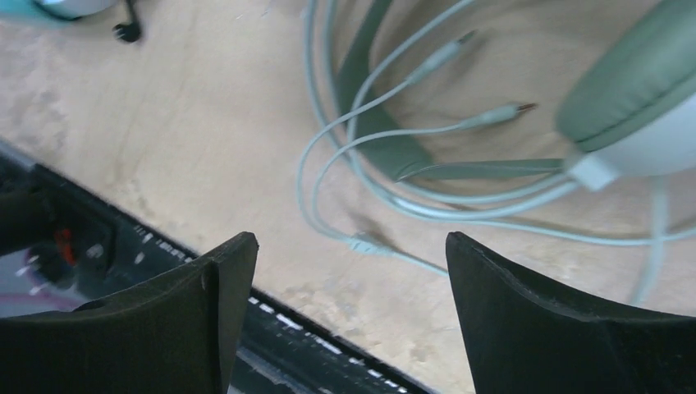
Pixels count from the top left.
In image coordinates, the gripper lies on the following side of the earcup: left.
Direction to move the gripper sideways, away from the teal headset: left.
